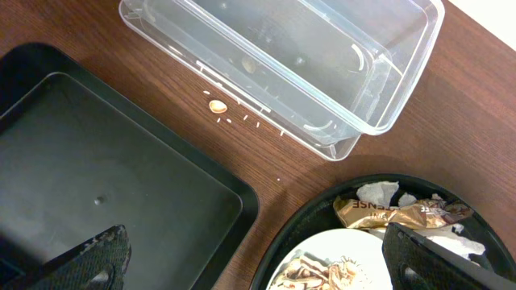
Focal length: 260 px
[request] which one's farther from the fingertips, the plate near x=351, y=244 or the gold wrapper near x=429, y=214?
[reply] The gold wrapper.
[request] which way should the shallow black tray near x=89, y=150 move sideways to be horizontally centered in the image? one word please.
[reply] Right.
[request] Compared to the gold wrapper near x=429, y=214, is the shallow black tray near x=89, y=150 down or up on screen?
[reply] Up.
